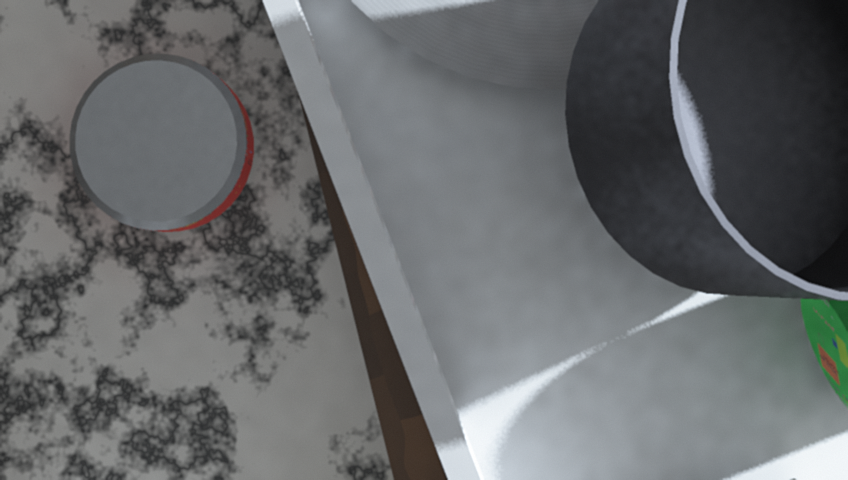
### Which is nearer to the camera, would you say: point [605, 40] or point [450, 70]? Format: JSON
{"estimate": "point [605, 40]"}

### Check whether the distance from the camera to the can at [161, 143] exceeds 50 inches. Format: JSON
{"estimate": false}

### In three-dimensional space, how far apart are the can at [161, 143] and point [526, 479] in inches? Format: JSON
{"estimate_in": 9.6}

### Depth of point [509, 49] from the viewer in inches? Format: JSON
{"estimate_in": 23.7}

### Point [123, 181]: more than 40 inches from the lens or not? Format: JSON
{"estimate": false}

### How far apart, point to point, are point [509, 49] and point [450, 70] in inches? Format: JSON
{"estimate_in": 1.3}

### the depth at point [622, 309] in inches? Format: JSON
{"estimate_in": 24.2}

